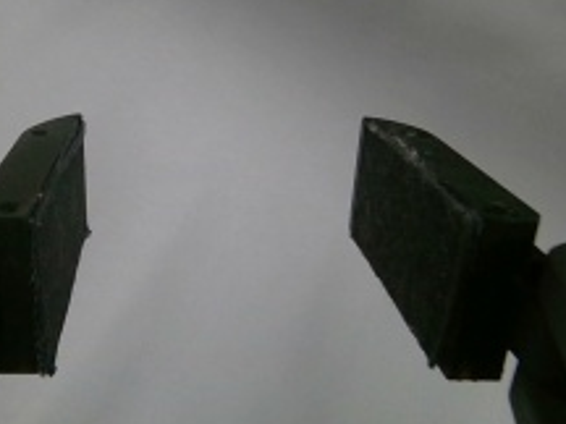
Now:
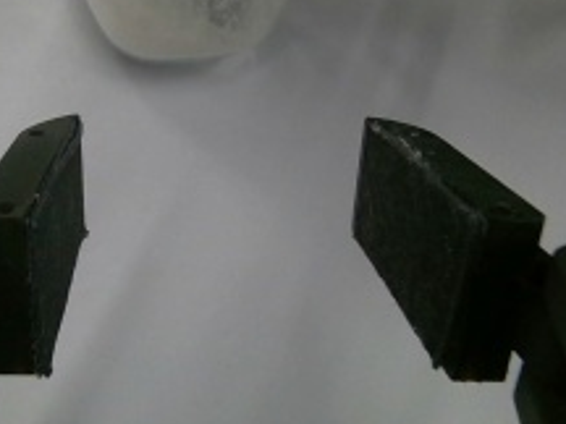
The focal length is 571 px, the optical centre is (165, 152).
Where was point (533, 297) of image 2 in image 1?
on the gripper
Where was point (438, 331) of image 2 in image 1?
on the gripper
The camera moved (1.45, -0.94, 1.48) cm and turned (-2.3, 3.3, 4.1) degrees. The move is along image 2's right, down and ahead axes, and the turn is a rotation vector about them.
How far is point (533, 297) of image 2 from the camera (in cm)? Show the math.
Same point in image 1: it moves with the camera, so can't triangulate
Depth ≈ 7.1 cm
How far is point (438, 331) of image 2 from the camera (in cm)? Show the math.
Same point in image 1: it moves with the camera, so can't triangulate
Depth ≈ 7.9 cm
